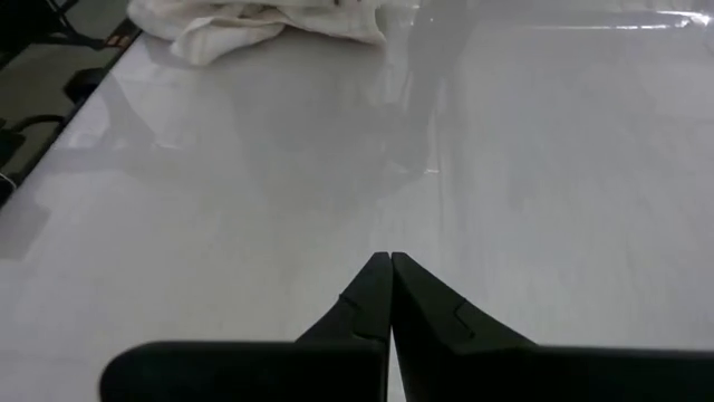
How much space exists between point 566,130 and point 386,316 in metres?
0.291

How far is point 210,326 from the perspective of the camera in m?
0.209

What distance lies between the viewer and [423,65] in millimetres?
347

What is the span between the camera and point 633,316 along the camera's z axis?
0.207 m

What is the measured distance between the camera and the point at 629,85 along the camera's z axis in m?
0.324

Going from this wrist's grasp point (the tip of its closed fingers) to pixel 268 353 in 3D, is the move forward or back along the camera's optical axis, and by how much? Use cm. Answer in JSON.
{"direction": "back", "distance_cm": 7.4}

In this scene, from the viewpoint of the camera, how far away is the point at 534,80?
331mm

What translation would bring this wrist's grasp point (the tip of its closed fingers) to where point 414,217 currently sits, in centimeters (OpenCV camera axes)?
(2.6, -0.9, 14.0)

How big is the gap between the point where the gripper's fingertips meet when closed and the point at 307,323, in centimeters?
12.0

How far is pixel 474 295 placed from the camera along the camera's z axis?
21.6 cm

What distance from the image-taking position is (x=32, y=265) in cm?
23.4

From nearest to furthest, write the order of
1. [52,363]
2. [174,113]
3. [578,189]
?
[52,363], [578,189], [174,113]

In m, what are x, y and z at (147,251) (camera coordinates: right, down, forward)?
(-0.141, 0.032, 0.238)

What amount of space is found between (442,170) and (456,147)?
2.7 cm

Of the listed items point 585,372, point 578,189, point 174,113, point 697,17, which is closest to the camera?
point 585,372

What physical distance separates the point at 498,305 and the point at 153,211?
239mm

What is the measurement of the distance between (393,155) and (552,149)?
0.411 ft

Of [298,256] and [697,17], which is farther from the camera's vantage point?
[697,17]

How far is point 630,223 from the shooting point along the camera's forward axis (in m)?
0.243

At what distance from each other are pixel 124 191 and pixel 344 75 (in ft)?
0.683

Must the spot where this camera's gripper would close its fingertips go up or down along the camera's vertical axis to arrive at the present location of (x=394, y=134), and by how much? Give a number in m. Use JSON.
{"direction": "up", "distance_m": 0.074}

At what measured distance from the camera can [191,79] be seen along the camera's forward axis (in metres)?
0.342

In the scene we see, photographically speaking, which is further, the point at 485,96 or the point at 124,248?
the point at 485,96

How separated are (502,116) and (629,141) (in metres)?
0.100

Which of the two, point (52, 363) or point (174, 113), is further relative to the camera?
point (174, 113)

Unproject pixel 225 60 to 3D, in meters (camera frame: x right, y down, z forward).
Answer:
(-0.134, -0.141, 0.358)

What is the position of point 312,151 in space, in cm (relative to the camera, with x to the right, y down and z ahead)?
(-3.7, -4.0, 28.6)
